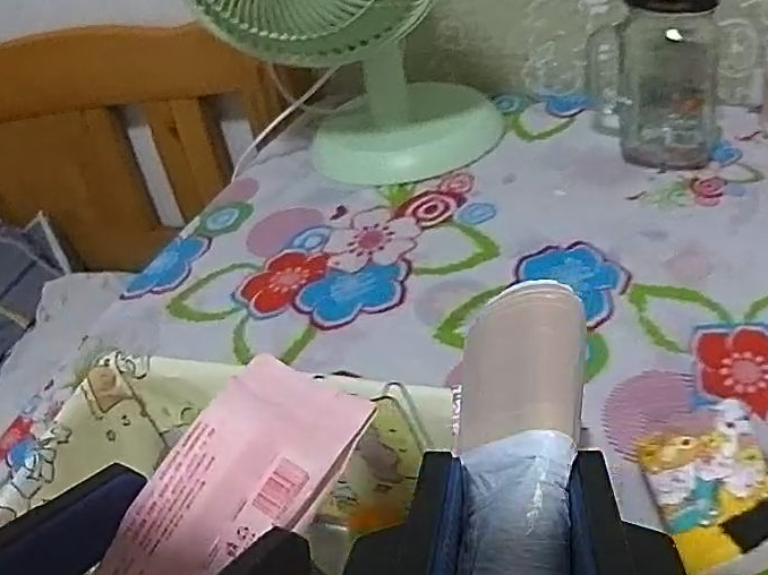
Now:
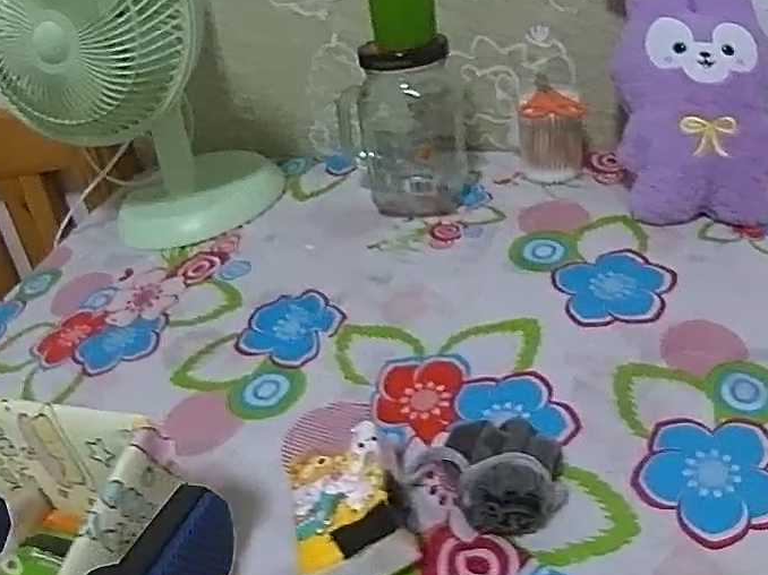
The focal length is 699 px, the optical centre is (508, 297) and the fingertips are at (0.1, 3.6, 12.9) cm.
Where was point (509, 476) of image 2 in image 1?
out of view
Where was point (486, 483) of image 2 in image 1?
out of view
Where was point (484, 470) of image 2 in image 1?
out of view
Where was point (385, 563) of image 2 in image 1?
out of view
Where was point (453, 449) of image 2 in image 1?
out of view
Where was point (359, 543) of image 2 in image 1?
[758, 535]
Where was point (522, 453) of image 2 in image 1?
out of view
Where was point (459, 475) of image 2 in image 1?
out of view
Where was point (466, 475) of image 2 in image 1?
out of view
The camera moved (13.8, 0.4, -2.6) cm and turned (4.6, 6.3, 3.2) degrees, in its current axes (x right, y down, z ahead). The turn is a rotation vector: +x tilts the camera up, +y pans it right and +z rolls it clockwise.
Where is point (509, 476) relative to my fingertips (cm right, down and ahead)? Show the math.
In image 1: out of view, so can't triangulate
Depth ~ 29.4 cm
Right of the camera ~ 0.1 cm
Down from the camera ~ 7.7 cm
From the fingertips = (right, down, depth) - fingertips = (0.1, 7.7, 29.4) - (0.1, 3.6, 12.9) = (0.0, 4.1, 16.5) cm
Between the fingers? no
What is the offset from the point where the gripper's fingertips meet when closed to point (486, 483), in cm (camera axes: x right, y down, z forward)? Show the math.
In image 1: out of view, so can't triangulate
Depth ~ 29.3 cm
Right of the camera ~ -0.9 cm
Down from the camera ~ 8.0 cm
From the fingertips = (right, down, depth) - fingertips = (-0.9, 8.0, 29.3) - (0.1, 3.6, 12.9) = (-1.0, 4.4, 16.4) cm
Between the fingers? no
